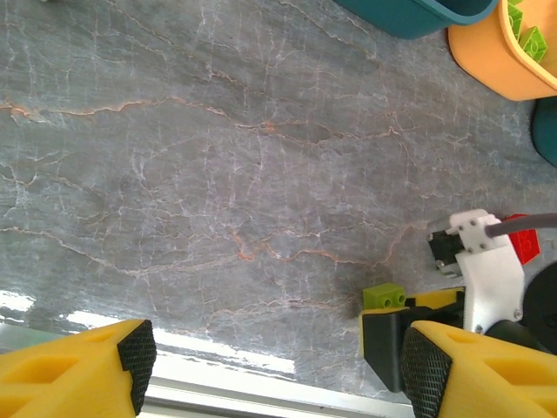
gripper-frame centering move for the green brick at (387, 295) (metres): 0.095 right; 0.124 down
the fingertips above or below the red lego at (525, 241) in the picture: below
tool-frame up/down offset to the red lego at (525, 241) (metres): 0.123 down
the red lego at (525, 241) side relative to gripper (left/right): right
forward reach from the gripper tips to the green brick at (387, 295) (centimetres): 16.6
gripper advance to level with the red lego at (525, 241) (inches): 10.1
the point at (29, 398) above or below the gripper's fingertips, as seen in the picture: below
